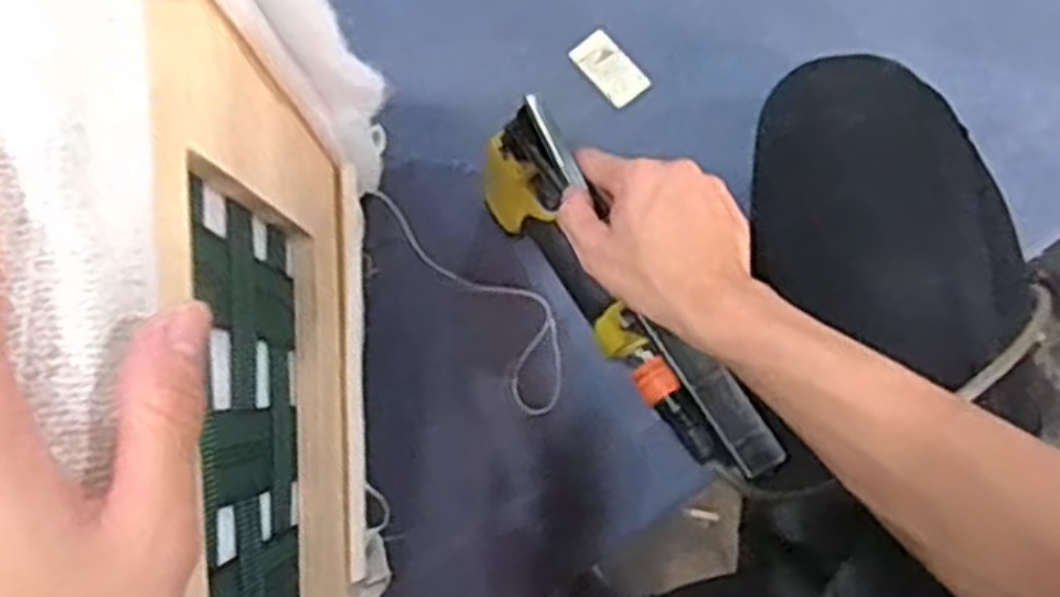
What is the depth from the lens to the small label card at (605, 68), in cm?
79.1
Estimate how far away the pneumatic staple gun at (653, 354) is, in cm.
65.0
